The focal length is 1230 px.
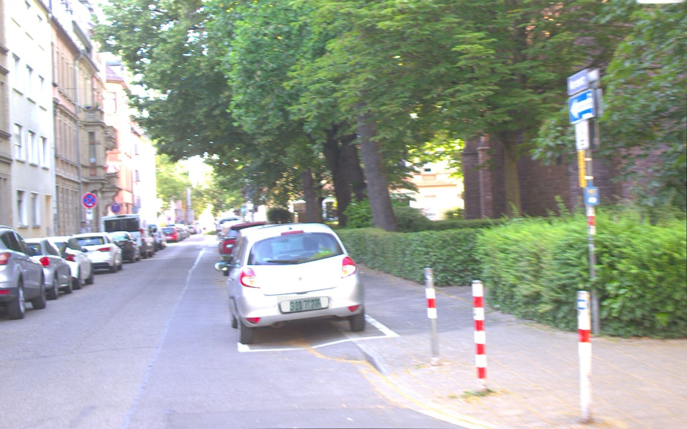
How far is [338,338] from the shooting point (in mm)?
15985

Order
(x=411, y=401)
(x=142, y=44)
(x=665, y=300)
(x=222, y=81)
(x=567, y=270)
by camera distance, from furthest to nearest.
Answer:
1. (x=142, y=44)
2. (x=222, y=81)
3. (x=567, y=270)
4. (x=665, y=300)
5. (x=411, y=401)

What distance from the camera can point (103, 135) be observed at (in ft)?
259

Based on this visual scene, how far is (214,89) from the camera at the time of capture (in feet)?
145

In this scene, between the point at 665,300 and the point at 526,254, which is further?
the point at 526,254

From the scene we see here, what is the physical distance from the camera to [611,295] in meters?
13.4

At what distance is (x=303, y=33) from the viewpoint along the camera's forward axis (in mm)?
29586

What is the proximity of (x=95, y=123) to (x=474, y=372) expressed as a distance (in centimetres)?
6678

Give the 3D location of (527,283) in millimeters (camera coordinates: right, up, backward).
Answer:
(2422, -948, -15912)

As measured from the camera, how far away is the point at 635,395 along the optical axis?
10.0 metres

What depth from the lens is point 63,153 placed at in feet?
195

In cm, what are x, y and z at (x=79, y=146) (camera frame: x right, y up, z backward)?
(-1440, 350, -6746)

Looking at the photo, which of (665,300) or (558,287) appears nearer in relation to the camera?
(665,300)

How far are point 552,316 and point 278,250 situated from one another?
362 cm

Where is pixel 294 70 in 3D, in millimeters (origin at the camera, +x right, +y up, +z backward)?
(-1144, 3409, -30191)

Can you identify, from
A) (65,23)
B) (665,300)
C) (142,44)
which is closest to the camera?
(665,300)

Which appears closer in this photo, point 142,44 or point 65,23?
point 142,44

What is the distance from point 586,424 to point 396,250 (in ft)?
66.2

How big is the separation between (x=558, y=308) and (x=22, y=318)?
11.0 m

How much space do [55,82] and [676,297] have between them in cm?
4929

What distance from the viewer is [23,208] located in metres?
47.2

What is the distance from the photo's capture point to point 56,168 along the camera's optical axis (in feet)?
186

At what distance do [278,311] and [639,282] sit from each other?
480cm
